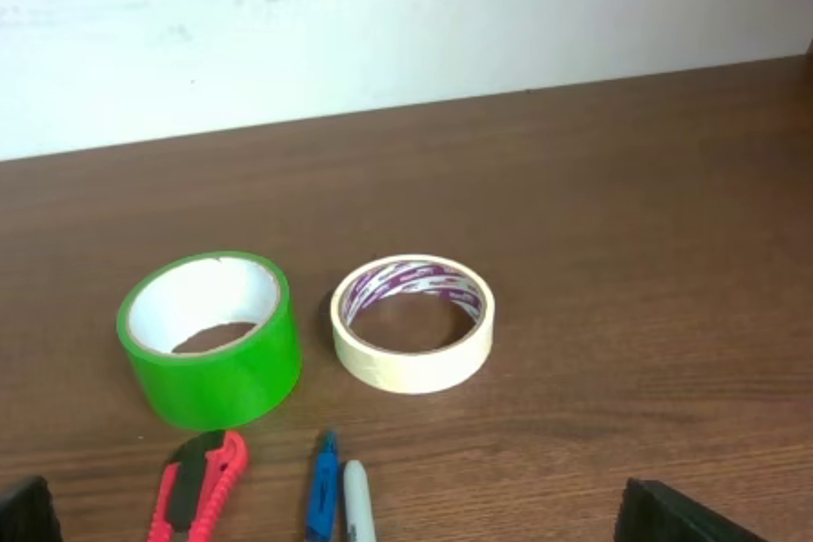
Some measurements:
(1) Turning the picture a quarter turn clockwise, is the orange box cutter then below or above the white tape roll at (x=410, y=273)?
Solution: above
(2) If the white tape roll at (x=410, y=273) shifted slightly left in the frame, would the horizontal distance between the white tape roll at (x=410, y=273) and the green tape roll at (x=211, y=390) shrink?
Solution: yes
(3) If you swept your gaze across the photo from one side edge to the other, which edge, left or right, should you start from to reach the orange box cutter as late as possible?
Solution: right
